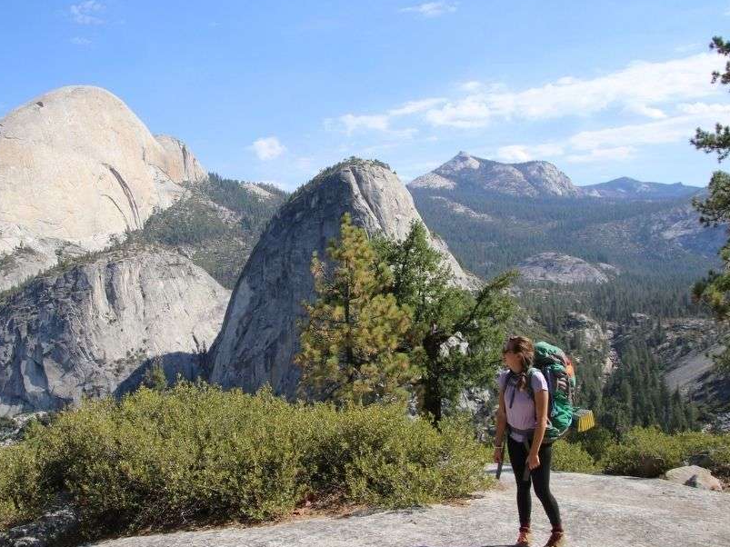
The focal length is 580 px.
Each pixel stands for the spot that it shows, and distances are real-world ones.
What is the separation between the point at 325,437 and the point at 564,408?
455 cm

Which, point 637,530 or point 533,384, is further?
point 637,530

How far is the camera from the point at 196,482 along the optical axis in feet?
30.1

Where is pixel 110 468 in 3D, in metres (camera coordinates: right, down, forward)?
(-4.38, 3.36, 9.78)

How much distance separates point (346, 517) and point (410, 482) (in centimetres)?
128

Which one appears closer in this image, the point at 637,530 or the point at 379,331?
the point at 637,530

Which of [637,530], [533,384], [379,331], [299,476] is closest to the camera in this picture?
[533,384]

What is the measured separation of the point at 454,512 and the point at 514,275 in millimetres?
12682

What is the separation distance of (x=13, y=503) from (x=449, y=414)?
13.9 metres

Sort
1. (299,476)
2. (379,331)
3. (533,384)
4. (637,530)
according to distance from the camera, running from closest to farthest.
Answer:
(533,384), (637,530), (299,476), (379,331)

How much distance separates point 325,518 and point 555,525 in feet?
11.3

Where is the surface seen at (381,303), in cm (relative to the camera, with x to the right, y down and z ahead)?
(49, 96, 1842)

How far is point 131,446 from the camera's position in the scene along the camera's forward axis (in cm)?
994

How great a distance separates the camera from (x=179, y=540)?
8.43 m

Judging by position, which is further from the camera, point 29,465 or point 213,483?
point 29,465

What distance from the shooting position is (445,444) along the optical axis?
10.5 m

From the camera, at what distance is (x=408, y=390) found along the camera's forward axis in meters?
19.8

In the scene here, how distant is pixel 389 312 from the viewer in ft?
60.8

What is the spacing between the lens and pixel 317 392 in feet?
69.2

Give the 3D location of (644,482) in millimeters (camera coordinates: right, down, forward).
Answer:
(6212, 4667, 13557)

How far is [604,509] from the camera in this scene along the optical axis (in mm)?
9769

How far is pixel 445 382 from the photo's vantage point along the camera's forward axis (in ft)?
67.2

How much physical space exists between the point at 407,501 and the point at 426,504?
14.1 inches
